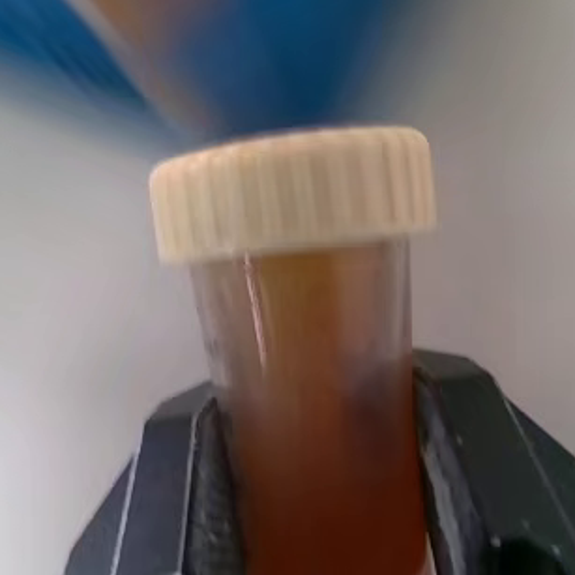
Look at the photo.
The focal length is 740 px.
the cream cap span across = 12 mm
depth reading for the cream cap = 75 mm
